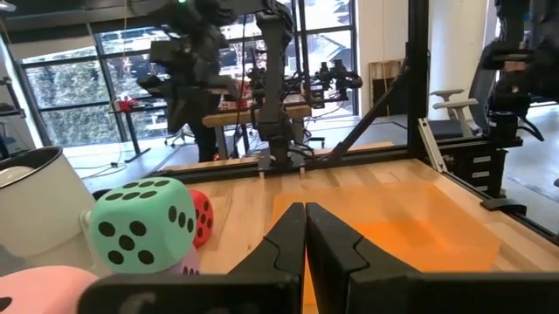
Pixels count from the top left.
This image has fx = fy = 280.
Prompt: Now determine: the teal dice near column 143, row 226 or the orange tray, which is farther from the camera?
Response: the orange tray

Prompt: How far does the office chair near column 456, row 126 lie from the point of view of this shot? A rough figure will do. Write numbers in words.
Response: two thousand twelve millimetres

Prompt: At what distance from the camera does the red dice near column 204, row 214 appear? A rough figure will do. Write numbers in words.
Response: four hundred seventy-nine millimetres

